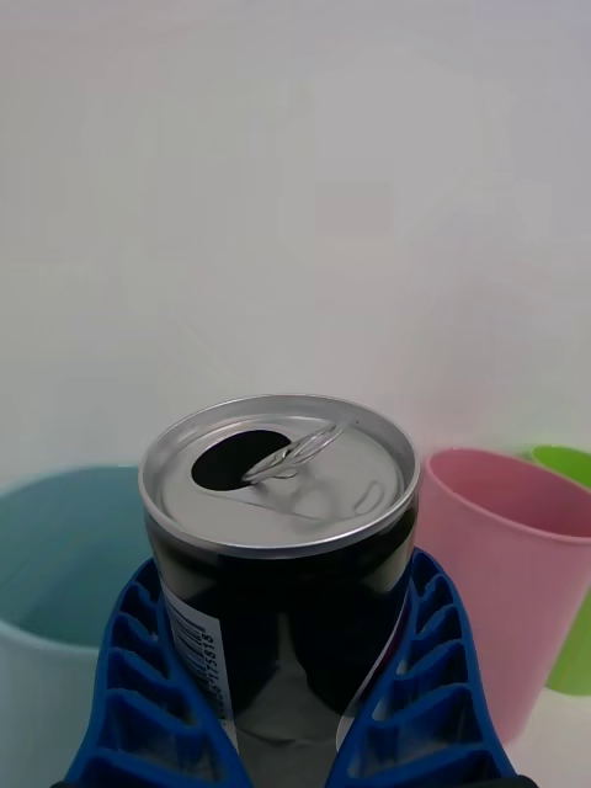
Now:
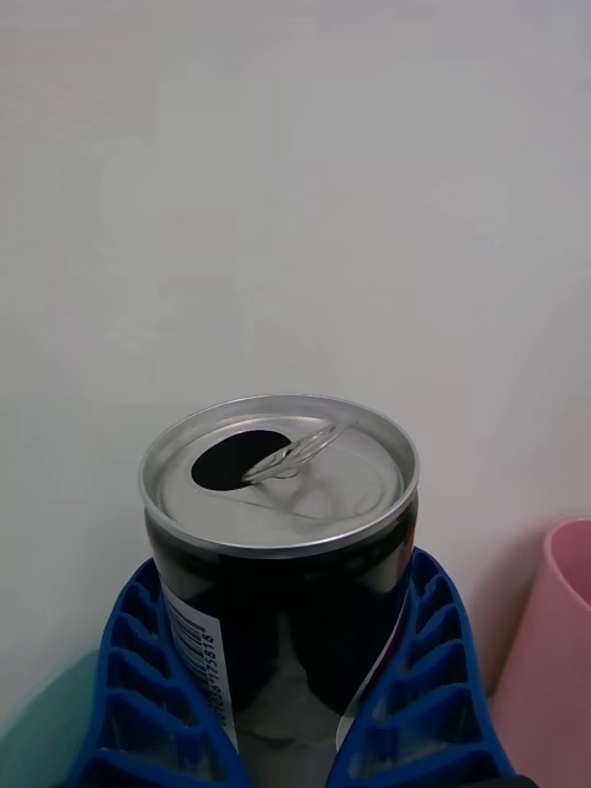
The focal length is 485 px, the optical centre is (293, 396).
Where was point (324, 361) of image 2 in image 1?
[248, 277]
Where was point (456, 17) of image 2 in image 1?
[347, 42]
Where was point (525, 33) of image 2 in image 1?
[397, 60]
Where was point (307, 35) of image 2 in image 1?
[241, 39]
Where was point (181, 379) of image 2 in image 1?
[139, 273]
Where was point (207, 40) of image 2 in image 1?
[172, 33]
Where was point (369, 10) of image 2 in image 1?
[286, 29]
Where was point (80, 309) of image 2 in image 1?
[69, 209]
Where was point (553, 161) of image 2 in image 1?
[422, 152]
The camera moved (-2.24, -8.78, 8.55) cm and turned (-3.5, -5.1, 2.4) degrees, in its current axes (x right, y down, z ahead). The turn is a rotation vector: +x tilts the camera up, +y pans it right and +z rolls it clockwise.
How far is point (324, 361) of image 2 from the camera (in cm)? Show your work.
In image 1: (248, 277)
Lens distortion: small
With the camera's turn undone = (248, 277) rotated by (3.5, 5.1, -2.4) degrees = (285, 247)
Parallax in y = 247 − 361 = -114 px
Pixels from centre = 247 − 396 = -149 px
Depth = (focal length × move down − pixels from centre × move ahead) ÷ parallax = (485 × (-8.78) − (-149) × 8.55) ÷ (-114) = (-4258.3 − (-1273.95)) ÷ (-114) = -2984.35 ÷ (-114) = 26.2 cm
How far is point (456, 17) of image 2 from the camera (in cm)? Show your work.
In image 1: (347, 42)
Lens distortion: small
With the camera's turn undone = (347, 42) rotated by (3.5, 5.1, -2.4) degrees = (378, -14)
Parallax in x = 378 − 456 = -78 px
Pixels from centre = 378 − 293 = 85 px
Depth = (focal length × move right − pixels from centre × move ahead) ÷ parallax = (485 × (-2.24) − 85 × 8.55) ÷ (-78) = (-1086.4 − 726.75) ÷ (-78) = -1813.15 ÷ (-78) = 23.2 cm
